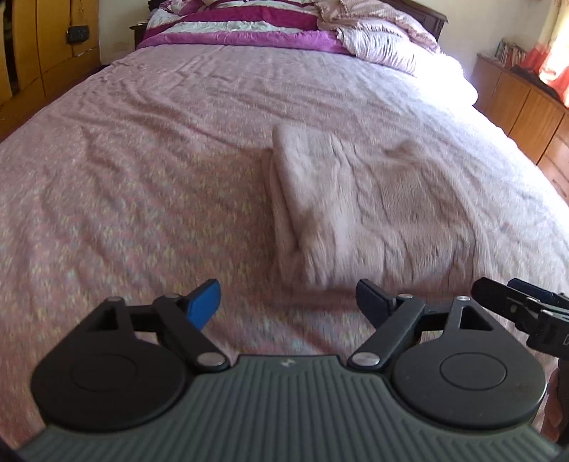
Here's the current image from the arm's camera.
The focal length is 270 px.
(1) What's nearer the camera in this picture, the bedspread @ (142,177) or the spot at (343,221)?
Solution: The spot at (343,221).
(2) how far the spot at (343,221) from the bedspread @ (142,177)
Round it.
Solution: Roughly 23 centimeters.
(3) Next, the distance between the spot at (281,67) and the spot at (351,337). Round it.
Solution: Roughly 80 centimeters.
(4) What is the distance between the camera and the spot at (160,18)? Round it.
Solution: Roughly 133 centimeters.
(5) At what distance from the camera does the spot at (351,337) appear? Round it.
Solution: Roughly 19 centimeters.
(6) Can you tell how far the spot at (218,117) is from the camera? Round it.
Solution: Roughly 41 centimeters.
